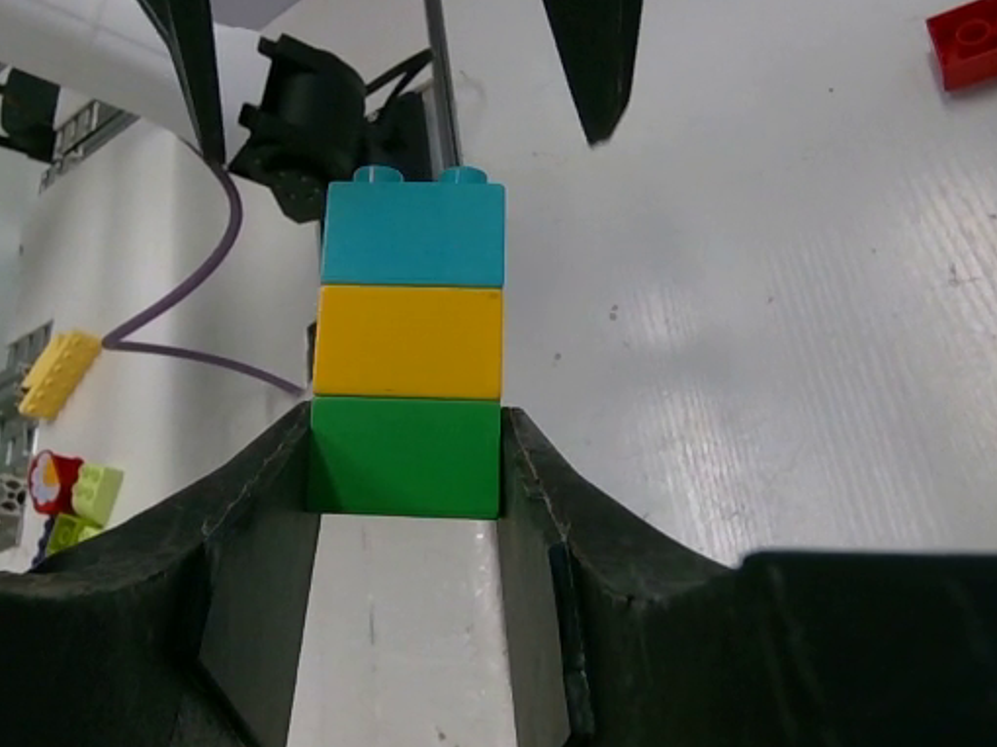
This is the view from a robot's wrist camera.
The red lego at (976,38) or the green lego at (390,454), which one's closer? green lego
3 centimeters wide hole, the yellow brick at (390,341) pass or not yes
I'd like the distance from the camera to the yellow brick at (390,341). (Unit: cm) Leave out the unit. 12.9
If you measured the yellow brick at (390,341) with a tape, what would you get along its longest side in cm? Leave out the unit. 3.1
